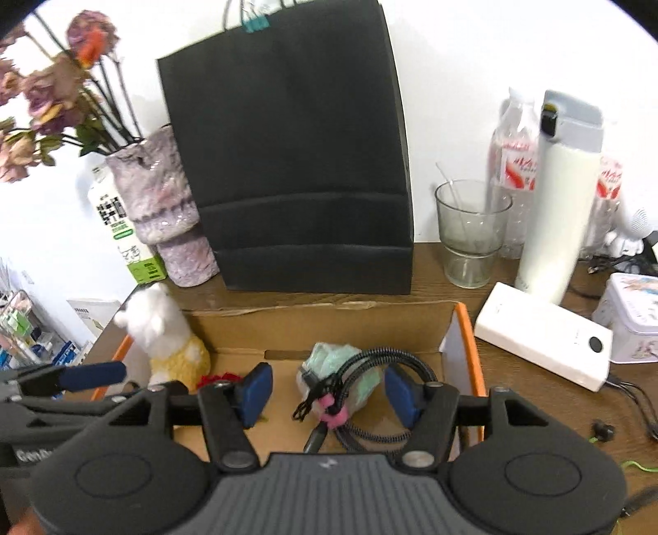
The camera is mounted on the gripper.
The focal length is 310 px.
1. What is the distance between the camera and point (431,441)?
roughly 63 mm
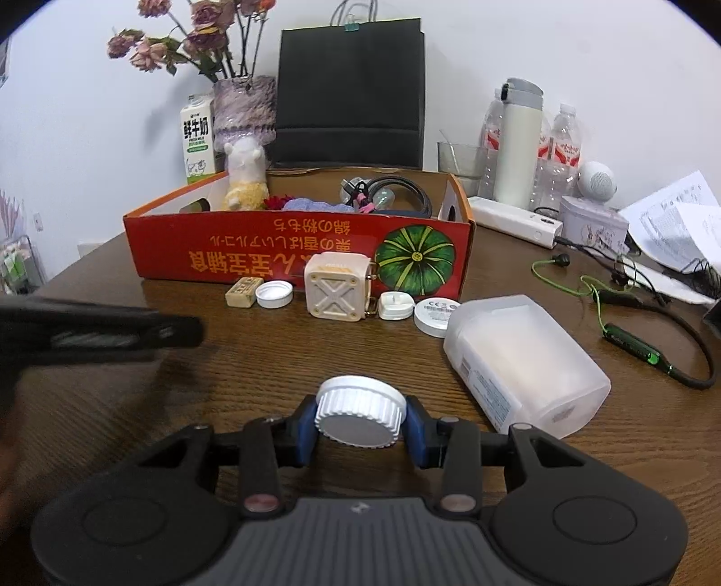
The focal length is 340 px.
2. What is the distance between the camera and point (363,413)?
roughly 116 mm
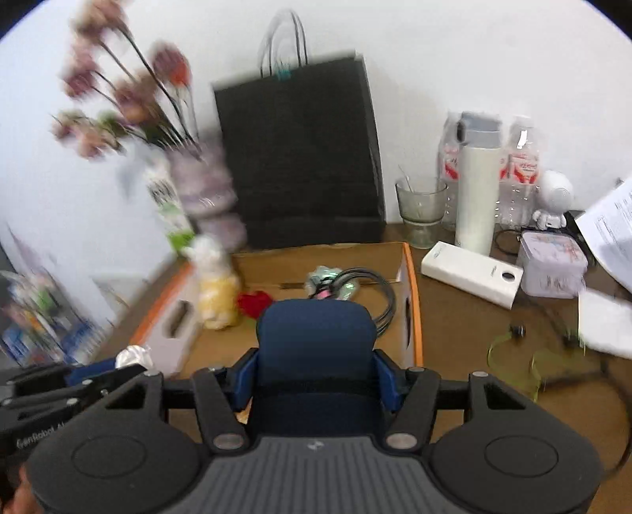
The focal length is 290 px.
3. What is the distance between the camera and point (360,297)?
roughly 405 mm
